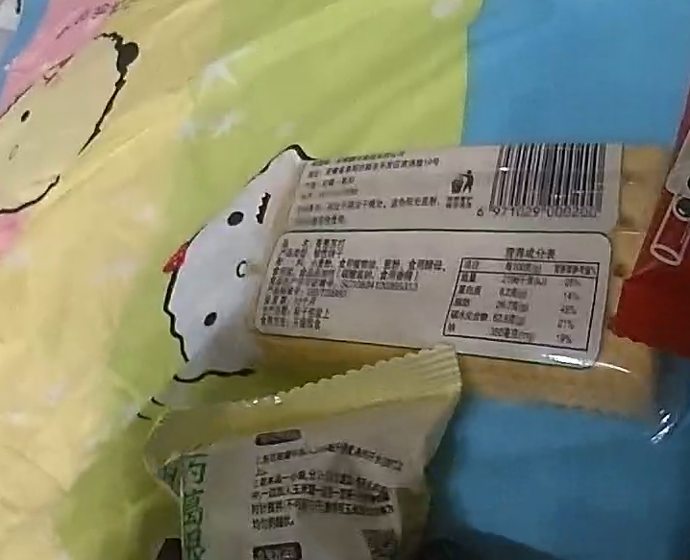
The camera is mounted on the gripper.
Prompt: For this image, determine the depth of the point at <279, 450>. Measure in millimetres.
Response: 101mm

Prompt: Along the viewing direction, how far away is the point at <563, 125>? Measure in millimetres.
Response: 139mm

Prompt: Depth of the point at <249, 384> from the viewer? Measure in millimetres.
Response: 156mm

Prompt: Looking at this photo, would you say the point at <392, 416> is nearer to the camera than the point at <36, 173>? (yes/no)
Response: yes

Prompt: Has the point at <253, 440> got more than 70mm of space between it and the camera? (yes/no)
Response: yes

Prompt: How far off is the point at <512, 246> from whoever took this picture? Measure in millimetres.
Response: 116mm

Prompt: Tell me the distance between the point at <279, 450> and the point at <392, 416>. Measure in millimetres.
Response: 22mm

